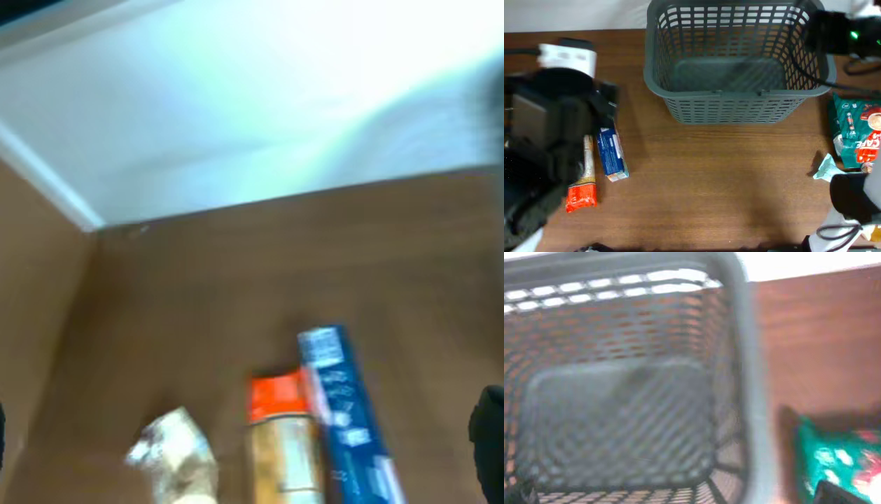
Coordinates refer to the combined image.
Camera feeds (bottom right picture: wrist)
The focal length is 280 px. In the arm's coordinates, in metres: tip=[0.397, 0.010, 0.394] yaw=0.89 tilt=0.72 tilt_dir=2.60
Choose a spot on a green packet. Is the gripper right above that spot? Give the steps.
Green packet: pixel (867, 470)
Where the gripper would land: (704, 477)
Offset right in the picture ≈ 0.227 m
Offset up in the picture ≈ 0.012 m
Picture right, in the arm's axes = (cos(yaw), sin(yaw)) = (cos(0.89), sin(0.89)) = (0.629, 0.777)
Picture up, in the arm's axes = (-sin(yaw), cos(yaw)) = (-0.777, 0.629)
Move = offset right · picture right + offset up · picture up = 0.227 · (0.629, 0.777) + 0.012 · (-0.777, 0.629) = (0.133, 0.184) m
Target = tip + move = (0.397, 0.010) + (0.133, 0.184) = (0.530, 0.194) m
Distance to move = √(0.133² + 0.184²) = 0.227 m
Lined up (within 0.02 m)? 0.227 ≥ 0.02, so no
